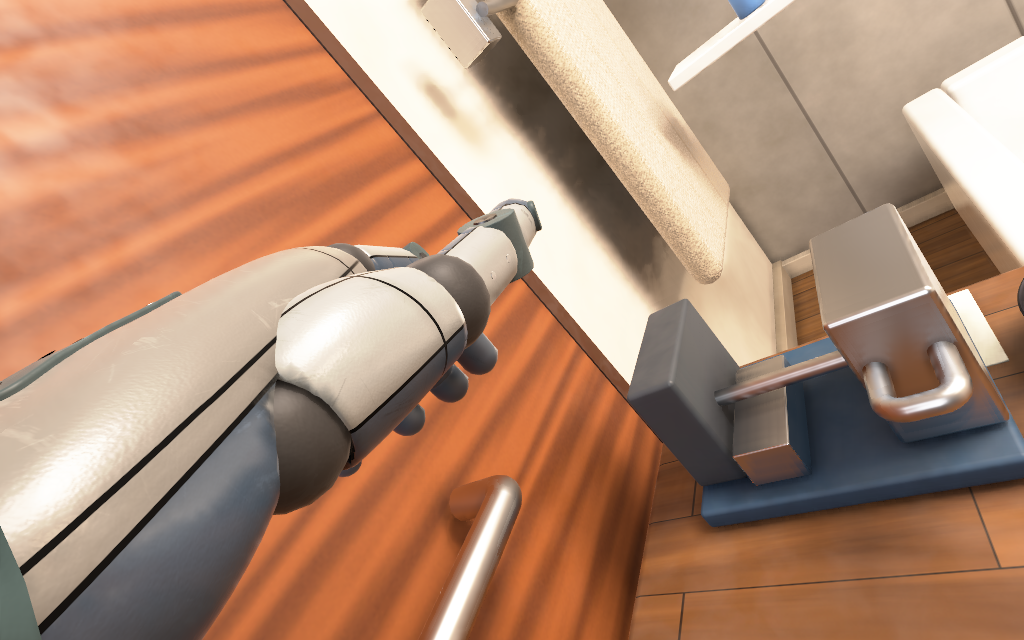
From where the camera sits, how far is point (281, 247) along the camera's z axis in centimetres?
46.6

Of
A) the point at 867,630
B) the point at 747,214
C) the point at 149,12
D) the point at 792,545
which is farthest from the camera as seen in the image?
the point at 747,214

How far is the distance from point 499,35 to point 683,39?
139.3 cm

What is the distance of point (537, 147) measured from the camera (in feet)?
4.00

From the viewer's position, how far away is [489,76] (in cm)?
119.3

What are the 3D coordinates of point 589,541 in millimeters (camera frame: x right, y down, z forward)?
(88, 251, 590)

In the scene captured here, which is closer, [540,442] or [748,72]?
[540,442]

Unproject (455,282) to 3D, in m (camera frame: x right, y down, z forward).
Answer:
(-0.012, -0.008, 0.108)

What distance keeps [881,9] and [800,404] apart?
1937 millimetres

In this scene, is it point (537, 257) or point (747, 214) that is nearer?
point (537, 257)

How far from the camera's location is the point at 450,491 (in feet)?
1.60

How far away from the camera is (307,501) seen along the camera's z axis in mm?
80

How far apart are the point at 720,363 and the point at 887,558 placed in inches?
8.49

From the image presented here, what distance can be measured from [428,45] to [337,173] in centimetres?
65.7

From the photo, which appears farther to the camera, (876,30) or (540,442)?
(876,30)

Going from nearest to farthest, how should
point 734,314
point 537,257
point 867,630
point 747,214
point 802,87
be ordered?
point 867,630, point 537,257, point 734,314, point 802,87, point 747,214

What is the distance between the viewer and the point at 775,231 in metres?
2.28

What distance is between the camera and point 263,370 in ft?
0.25

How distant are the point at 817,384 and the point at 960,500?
6.18 inches

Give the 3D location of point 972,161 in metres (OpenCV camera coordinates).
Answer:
(1.090, -0.375, 1.232)

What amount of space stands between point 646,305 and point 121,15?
3.598 ft

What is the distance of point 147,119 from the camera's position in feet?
1.40

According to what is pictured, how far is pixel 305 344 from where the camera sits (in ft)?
0.27
